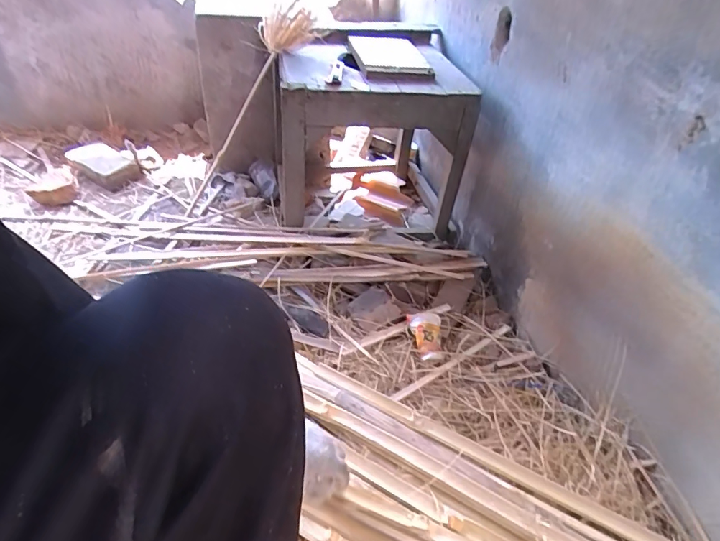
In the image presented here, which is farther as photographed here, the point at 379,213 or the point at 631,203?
the point at 379,213

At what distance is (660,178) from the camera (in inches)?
23.70

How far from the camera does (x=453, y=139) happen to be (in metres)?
1.04

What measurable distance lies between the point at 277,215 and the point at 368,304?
50.1 cm

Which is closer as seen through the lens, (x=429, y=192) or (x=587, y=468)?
(x=587, y=468)

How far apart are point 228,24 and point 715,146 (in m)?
1.27

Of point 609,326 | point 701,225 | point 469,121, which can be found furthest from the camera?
point 469,121

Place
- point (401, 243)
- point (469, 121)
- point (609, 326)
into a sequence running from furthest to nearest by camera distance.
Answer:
1. point (401, 243)
2. point (469, 121)
3. point (609, 326)

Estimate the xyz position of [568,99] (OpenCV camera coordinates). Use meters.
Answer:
(0.350, -0.287, 0.748)

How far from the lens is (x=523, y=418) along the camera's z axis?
786 mm

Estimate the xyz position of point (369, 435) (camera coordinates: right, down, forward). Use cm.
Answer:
(1.6, 25.9, 69.8)

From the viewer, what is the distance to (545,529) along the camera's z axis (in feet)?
1.88

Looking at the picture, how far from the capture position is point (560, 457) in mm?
721

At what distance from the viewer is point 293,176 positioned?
1.16m

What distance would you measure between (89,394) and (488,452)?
0.66m

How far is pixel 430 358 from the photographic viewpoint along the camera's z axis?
0.91 meters

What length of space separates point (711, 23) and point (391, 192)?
3.494 ft

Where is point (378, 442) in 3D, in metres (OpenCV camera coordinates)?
(0.029, 0.268, 0.689)

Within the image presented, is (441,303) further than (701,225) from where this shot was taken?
Yes

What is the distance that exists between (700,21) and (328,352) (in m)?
0.76

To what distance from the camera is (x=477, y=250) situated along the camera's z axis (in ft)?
3.81

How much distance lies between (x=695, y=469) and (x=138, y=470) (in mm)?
720

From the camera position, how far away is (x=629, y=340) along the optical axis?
70.1cm
